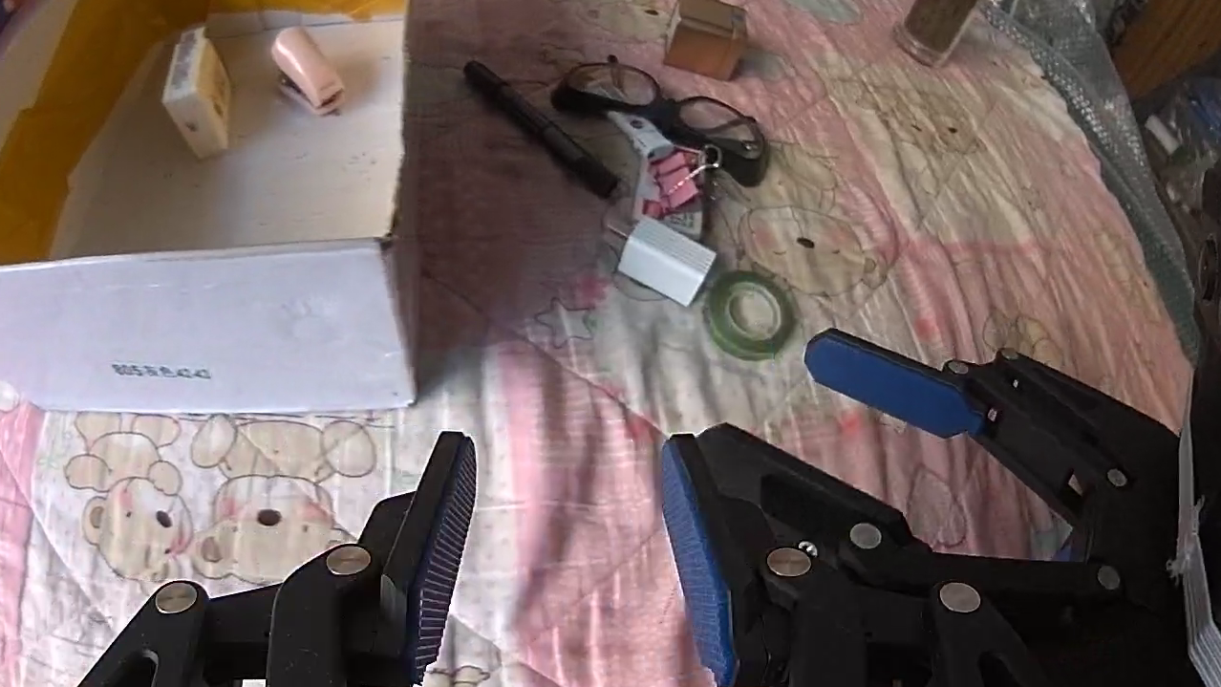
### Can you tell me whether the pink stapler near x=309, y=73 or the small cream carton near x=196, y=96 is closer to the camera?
small cream carton

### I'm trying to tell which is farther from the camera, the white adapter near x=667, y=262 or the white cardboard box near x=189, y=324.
white adapter

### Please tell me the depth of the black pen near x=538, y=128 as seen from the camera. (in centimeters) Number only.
34.2

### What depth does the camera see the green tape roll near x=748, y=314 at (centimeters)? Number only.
30.1

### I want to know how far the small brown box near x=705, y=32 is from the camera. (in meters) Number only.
0.378

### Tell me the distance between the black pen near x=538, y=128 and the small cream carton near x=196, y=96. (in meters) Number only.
0.204

